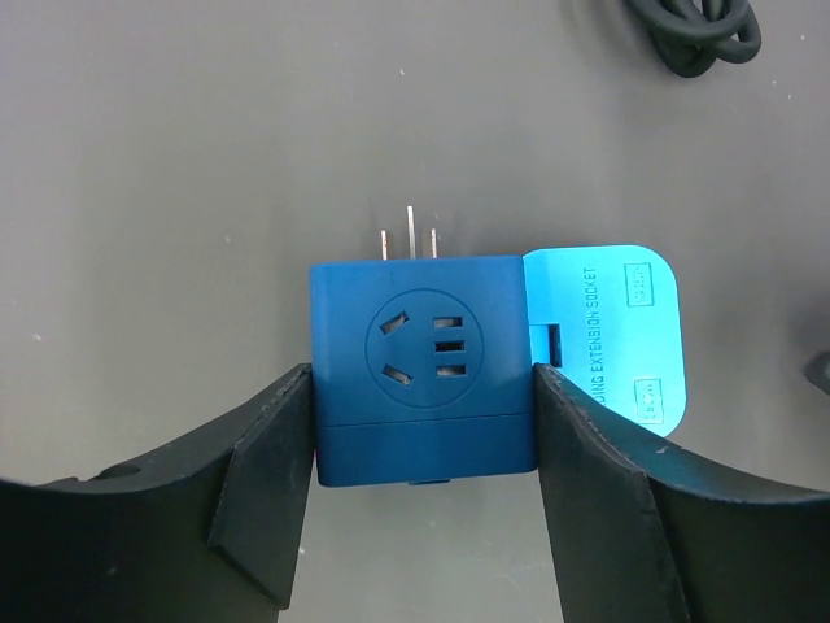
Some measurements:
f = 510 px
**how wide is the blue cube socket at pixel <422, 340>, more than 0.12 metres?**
Nope

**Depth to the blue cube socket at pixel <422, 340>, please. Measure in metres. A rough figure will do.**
0.13 metres

